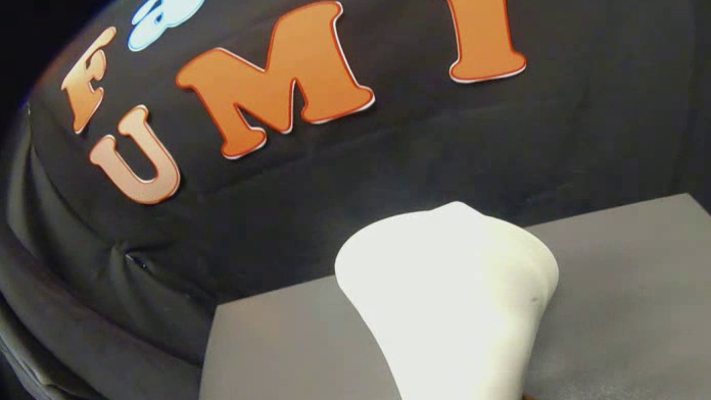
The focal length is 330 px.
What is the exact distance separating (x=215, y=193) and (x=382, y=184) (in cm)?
46.3

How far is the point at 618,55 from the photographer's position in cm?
54.0

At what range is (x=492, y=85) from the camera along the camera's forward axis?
2.168 feet

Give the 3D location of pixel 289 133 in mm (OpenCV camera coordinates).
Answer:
(-162, -181, 747)

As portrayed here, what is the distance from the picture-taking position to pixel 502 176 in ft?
2.540

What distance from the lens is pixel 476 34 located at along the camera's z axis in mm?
598

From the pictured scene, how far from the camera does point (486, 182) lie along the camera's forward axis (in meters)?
0.786

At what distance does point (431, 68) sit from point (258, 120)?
395 mm

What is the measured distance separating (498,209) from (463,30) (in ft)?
1.787

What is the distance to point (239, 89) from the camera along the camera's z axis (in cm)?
67.2

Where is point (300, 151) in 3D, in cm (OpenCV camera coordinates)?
(-13.6, -13.5, 77.5)

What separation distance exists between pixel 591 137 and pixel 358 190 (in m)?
0.617

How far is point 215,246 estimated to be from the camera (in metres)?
0.979

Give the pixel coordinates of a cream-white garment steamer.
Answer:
(454, 326)

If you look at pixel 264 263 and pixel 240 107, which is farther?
pixel 264 263

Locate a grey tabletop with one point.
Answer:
(673,346)

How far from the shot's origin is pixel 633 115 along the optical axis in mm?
607
